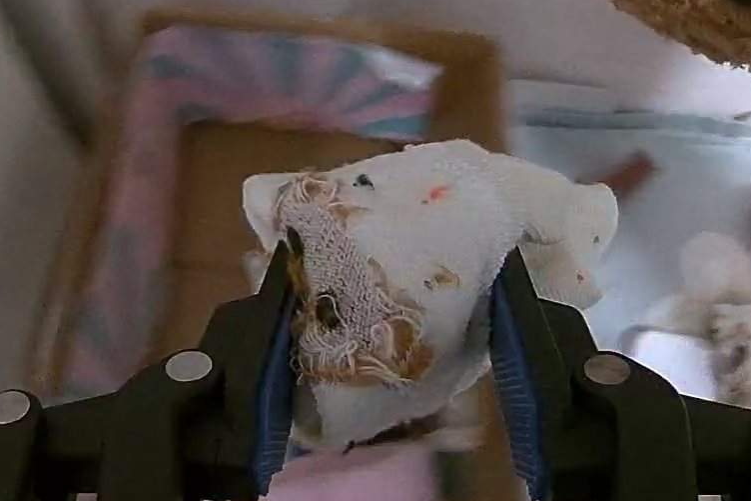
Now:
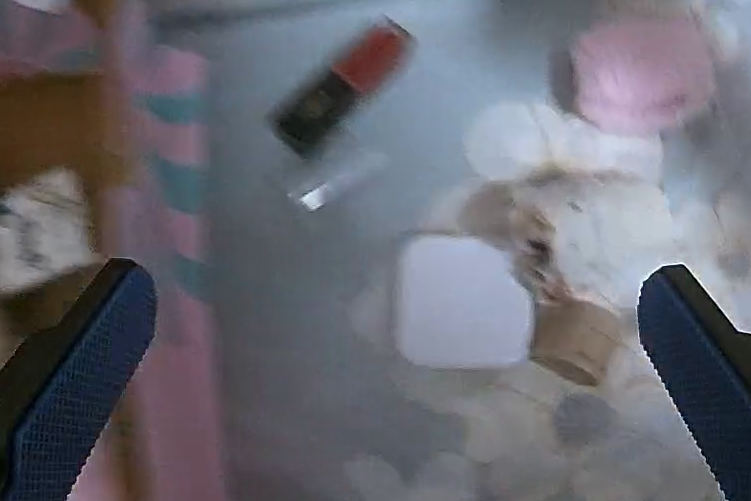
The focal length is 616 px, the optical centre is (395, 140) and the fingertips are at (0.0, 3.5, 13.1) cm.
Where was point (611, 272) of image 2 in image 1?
out of view
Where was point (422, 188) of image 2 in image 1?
[649, 292]
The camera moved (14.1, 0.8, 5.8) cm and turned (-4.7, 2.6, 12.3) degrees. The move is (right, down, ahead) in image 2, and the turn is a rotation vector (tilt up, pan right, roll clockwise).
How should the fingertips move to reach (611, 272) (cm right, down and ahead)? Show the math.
In image 1: out of view, so can't triangulate
Depth by eye ~ 28.5 cm
Right of the camera ~ 10.6 cm
Down from the camera ~ 6.5 cm
From the fingertips = (right, down, depth) - fingertips = (10.6, 6.5, 28.5) - (0.0, 3.5, 13.1) = (10.6, 3.0, 15.4) cm
Between the fingers? no
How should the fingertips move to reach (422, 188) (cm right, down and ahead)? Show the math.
In image 1: (649, 292)
Lens distortion: too large to triangulate
Depth by eye ~ 29.7 cm
Right of the camera = (x - centre x) * depth / focal length = (422 - 395) * 29.7 / 616 = 1.3 cm
Down from the camera = (y - centre y) * depth / focal length = (188 - 140) * 29.7 / 616 = 2.3 cm
From the fingertips = (right, down, depth) - fingertips = (1.3, 2.3, 29.7) - (0.0, 3.5, 13.1) = (1.3, -1.2, 16.6) cm
Between the fingers? no
